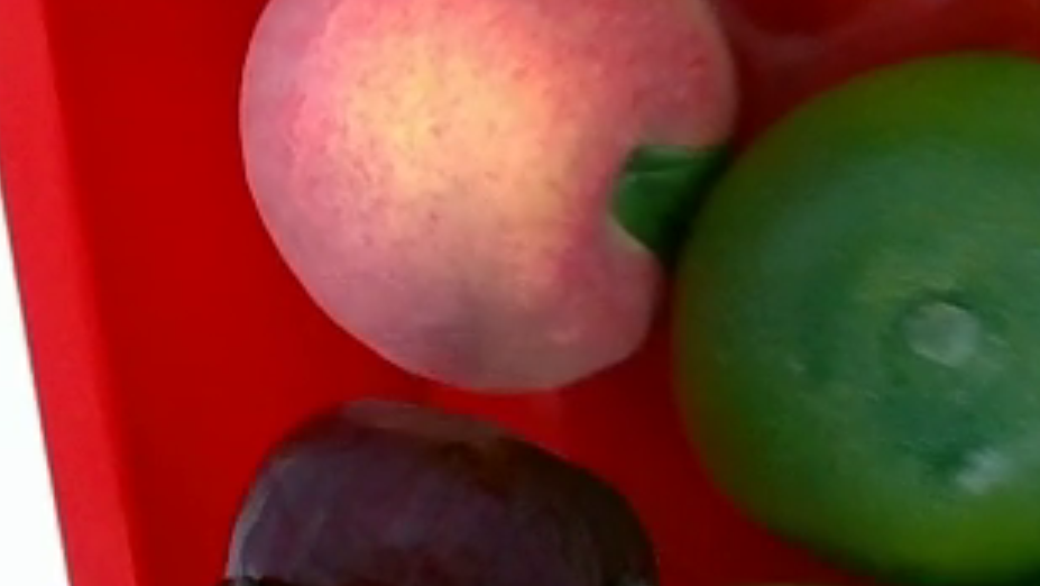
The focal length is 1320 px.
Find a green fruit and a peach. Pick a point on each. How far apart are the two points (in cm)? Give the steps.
Green fruit: at (960, 314), depth ≈ 16.3 cm
Peach: at (489, 89), depth ≈ 17.5 cm
Gap across the image ≈ 6.6 cm
Depth gap = 17.5 - 16.3 = 1.2 cm
Distance = √(gap across the image² + depth gap²) = √(6.6² + 1.2²) = 6.7 cm
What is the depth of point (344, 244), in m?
0.185
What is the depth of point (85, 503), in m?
0.186
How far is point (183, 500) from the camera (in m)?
0.195
